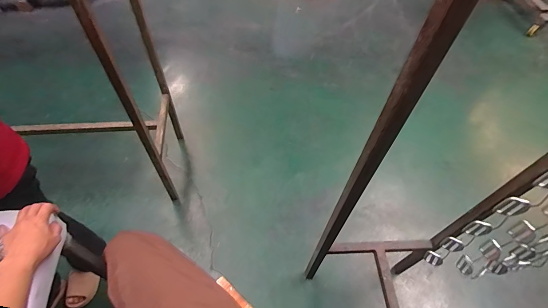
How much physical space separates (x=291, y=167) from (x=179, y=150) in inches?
23.16

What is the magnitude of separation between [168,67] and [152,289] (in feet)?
5.596

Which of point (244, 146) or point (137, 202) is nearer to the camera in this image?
point (137, 202)

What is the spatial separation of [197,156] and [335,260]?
0.865 m

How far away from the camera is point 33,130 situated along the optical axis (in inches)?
47.77

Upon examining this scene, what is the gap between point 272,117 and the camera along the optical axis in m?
1.774

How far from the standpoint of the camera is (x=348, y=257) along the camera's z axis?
132.7cm

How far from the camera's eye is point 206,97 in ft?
6.112

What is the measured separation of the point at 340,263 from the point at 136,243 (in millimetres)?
922

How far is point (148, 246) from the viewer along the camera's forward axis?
629mm

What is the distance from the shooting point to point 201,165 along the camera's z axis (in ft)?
5.374

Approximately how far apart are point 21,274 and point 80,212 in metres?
1.055

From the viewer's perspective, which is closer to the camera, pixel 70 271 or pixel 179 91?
pixel 70 271

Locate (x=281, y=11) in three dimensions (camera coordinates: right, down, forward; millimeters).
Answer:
(49, -1090, 2401)

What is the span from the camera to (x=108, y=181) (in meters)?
1.494

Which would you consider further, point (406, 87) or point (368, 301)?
point (368, 301)

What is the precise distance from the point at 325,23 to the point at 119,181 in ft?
5.655

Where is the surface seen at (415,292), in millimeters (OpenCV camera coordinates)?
(563, 556, 1276)

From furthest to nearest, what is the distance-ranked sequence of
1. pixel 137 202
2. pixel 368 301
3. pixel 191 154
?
pixel 191 154 > pixel 137 202 > pixel 368 301

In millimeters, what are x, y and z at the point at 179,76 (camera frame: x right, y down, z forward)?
(-624, -509, 2016)

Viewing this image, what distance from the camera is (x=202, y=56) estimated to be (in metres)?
2.066

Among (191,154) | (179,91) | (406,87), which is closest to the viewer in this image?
(406,87)

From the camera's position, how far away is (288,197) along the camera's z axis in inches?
60.71
